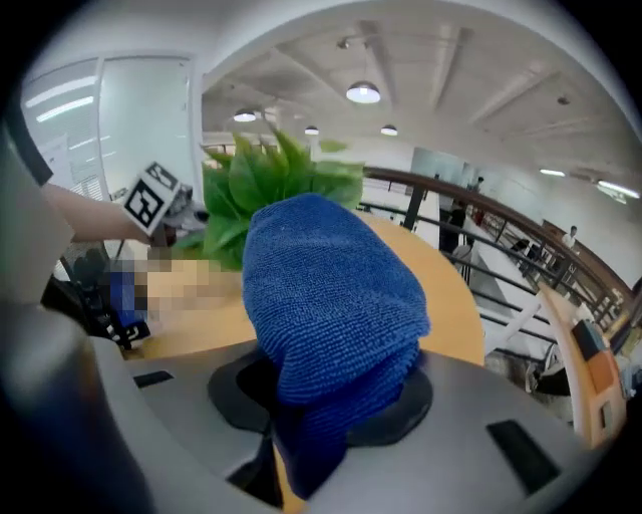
[request] Say the depth of the cloth located at (331,290). [metres]
[reply] 0.07
[request] Can you tell how far the spot at pixel (341,137) is from the camera? [metres]
[reply] 4.47
[request] Is the spot at pixel (375,273) nearer to the point the photo was taken from than the spot at pixel (367,140)? Write 1 for yes and 0 for no.
[reply] 1
